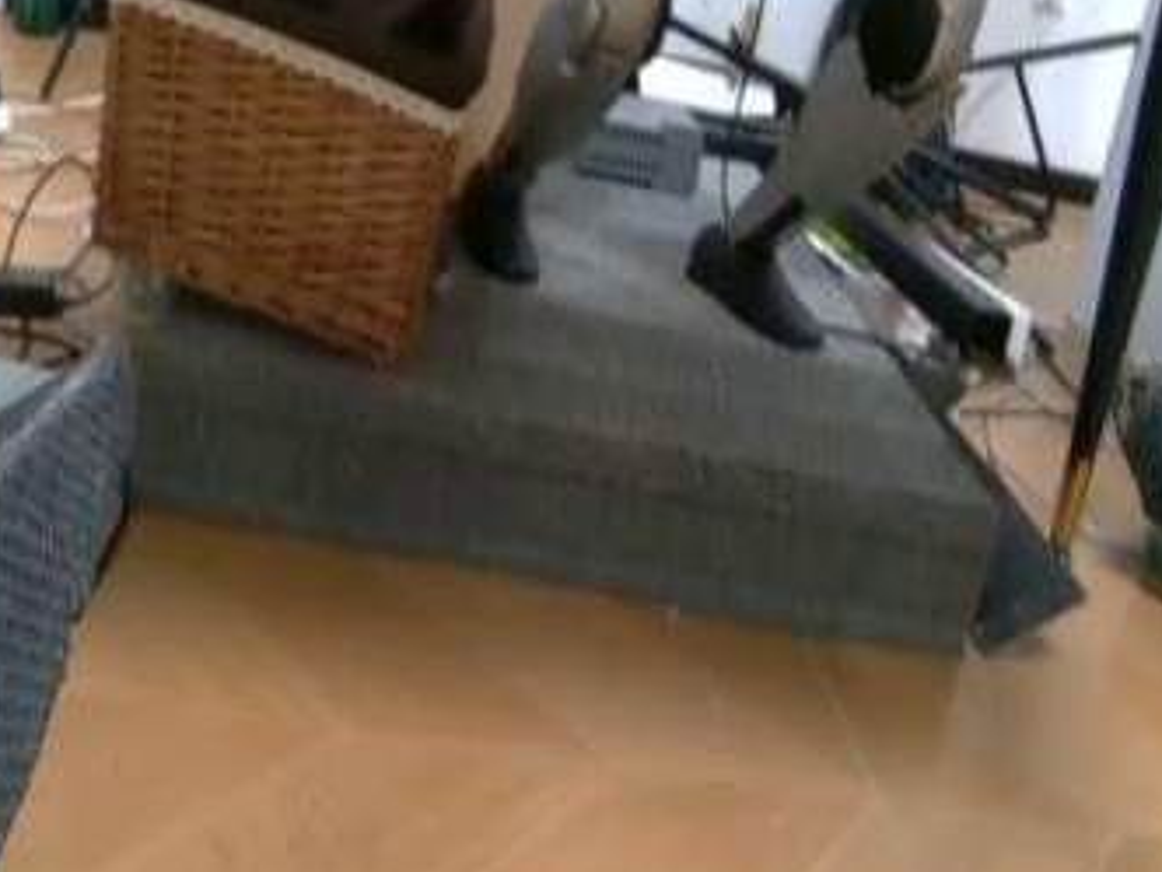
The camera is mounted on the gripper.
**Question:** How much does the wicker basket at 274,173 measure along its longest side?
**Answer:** ~29.3 centimetres.

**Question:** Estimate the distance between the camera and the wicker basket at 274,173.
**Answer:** ~97.0 centimetres.

